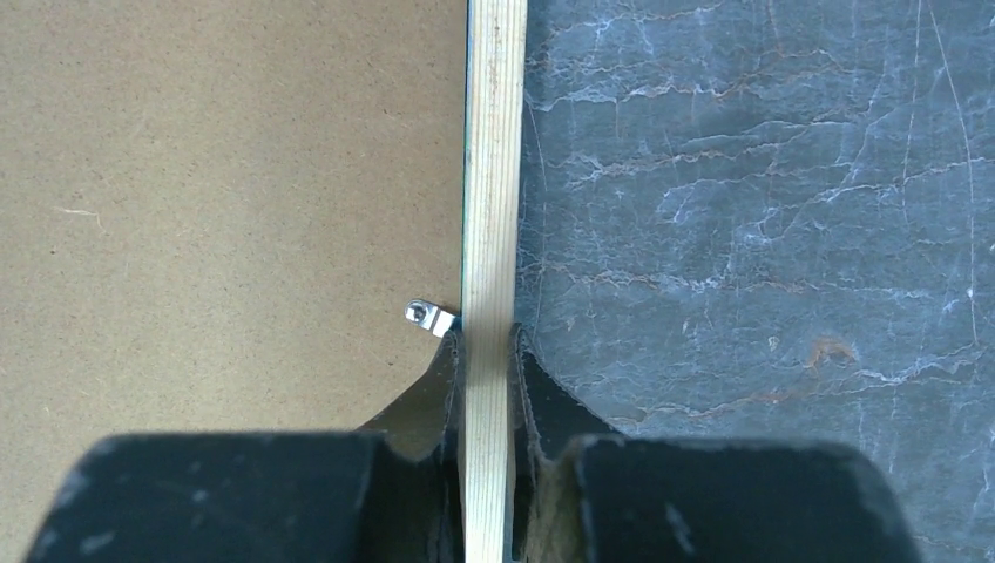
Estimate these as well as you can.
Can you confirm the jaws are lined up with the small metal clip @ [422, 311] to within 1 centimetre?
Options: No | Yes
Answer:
No
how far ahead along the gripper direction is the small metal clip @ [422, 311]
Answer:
0.5 inches
